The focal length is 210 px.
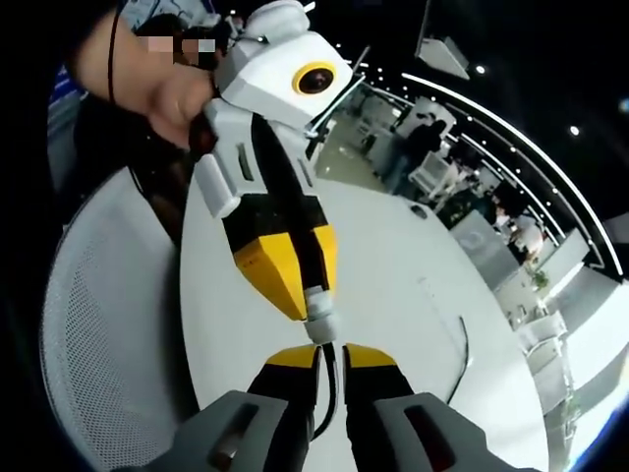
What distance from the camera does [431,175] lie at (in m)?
2.51

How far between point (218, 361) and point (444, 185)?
317.8 centimetres

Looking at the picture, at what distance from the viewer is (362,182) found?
3.07 m

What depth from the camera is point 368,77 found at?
11.857 feet

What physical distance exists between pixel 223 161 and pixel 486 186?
3.97 metres

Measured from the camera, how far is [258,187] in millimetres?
100

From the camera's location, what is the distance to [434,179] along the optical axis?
249.1cm

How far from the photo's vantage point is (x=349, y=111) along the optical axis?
4193 millimetres

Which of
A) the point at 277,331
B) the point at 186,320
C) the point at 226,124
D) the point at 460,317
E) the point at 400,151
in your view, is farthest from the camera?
the point at 400,151

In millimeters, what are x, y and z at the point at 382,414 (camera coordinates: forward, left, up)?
(44, -17, -50)

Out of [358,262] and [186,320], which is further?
[358,262]

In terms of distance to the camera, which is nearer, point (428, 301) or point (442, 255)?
point (428, 301)

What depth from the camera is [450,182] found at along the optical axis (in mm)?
2573

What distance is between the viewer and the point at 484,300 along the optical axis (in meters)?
0.69

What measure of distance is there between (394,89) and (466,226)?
4.78 metres

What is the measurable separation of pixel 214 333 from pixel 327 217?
1.337 ft

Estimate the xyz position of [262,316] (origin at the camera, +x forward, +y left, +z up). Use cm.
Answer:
(30.0, 9.6, -11.1)
